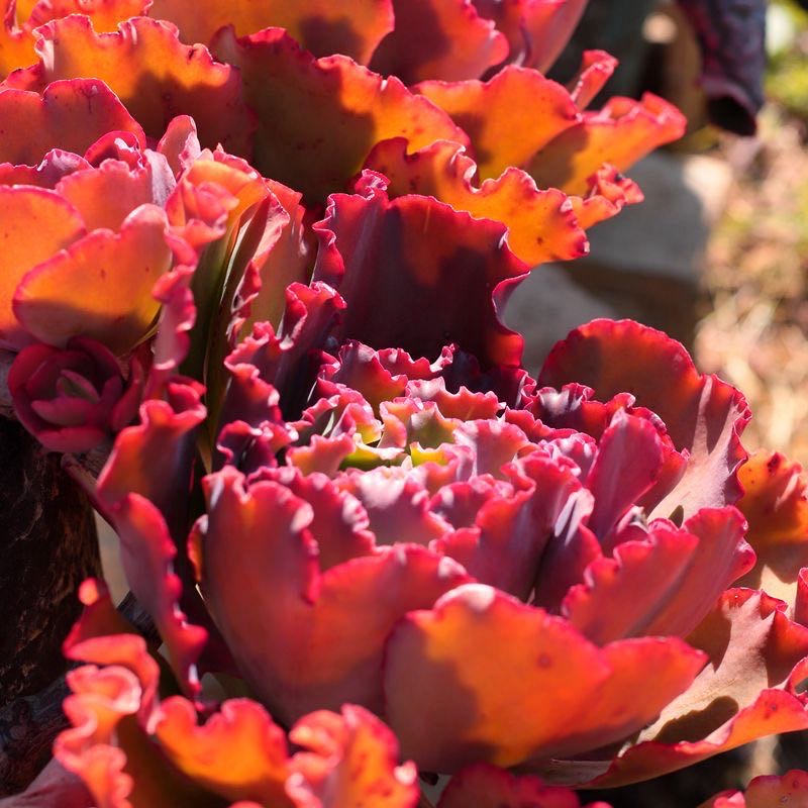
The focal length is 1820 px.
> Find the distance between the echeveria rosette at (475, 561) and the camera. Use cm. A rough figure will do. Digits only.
64
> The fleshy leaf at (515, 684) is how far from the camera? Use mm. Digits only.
618
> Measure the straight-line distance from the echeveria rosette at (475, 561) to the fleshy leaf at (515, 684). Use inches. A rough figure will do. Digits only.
2
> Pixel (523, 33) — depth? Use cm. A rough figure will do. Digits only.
89
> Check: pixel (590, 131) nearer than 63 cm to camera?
No
